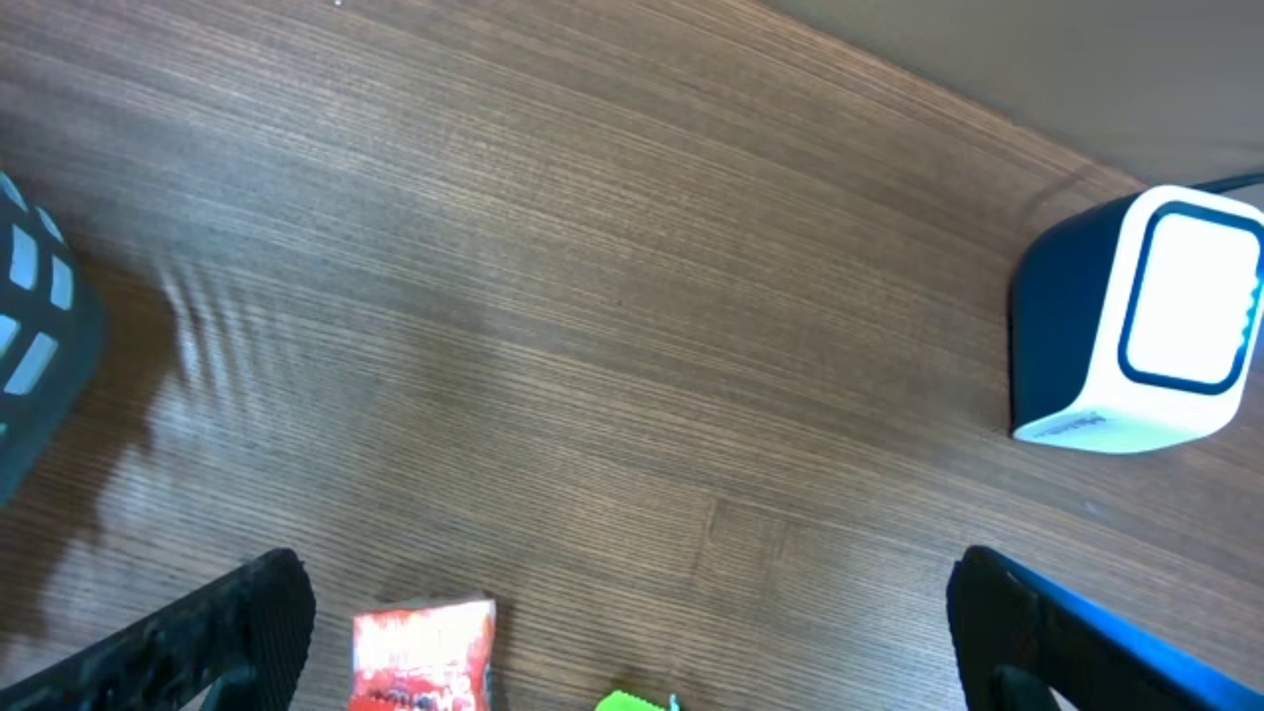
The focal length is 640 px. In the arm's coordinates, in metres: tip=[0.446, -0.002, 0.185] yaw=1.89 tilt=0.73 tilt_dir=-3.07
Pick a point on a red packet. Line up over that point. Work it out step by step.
Red packet: at (423, 644)
Going straight down, the gripper lands at: (531, 541)
Gap right in the image ≈ -0.040 m
Gap up in the image ≈ -0.036 m
Image right, in the arm's axes = (cos(yaw), sin(yaw)) = (cos(1.89), sin(1.89)) = (-0.314, 0.949)
Image up, in the arm's axes = (-sin(yaw), cos(yaw)) = (-0.949, -0.314)
Move = gap right * image right + gap up * image up = -0.040 * (-0.314, 0.949) + (-0.036) * (-0.949, -0.314) = (0.047, -0.027) m
Goal = tip + move = (0.446, -0.002) + (0.047, -0.027) = (0.493, -0.029) m
Distance to move = sqrt(0.047^2 + (-0.027)^2) = 0.054 m
Lined up to begin with (within 0.02 m)? 0.054 >= 0.02, so no
